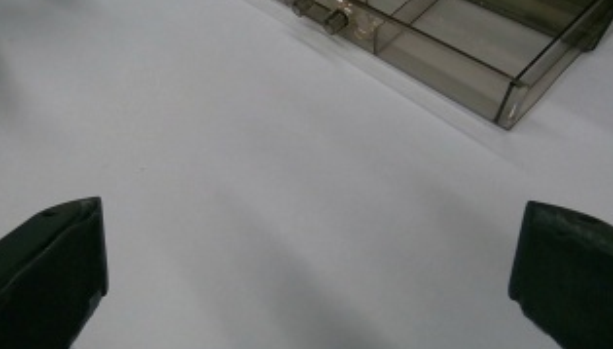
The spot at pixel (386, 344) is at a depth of 16.0 centimeters.
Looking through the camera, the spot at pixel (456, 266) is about 17.3 centimeters away.
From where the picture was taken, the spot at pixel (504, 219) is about 18.0 centimeters away.
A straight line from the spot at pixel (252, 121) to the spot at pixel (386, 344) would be 12.4 centimeters long.
